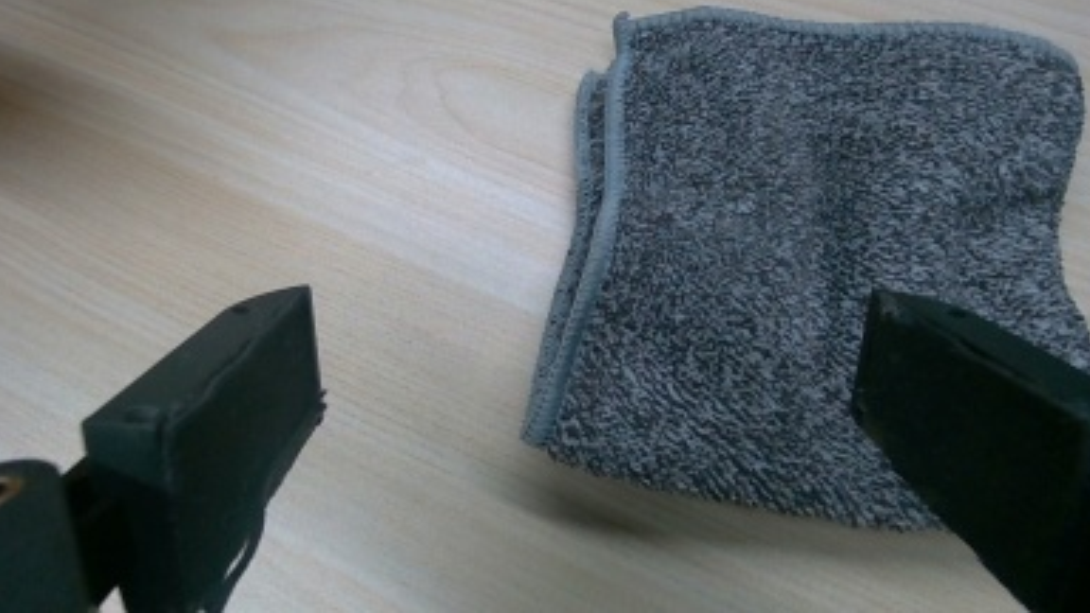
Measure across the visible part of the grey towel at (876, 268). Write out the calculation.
Actual span ≈ 12.9 cm
Edge pixels: (576, 220), (1075, 301)
Apparent span = √((1075 − 576)² + (301 − 220)²) = 506 px
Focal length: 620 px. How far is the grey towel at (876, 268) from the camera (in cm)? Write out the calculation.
Depth = focal length × actual span ÷ apparent span = 620 × 12.9 ÷ 506 = 15.8 cm
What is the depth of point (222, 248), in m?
0.189
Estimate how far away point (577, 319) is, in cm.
14.4
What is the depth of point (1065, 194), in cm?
19.1
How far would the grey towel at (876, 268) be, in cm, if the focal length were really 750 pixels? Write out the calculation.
Depth = focal length × actual span ÷ apparent span = 750 × 12.9 ÷ 506 = 19.1 cm
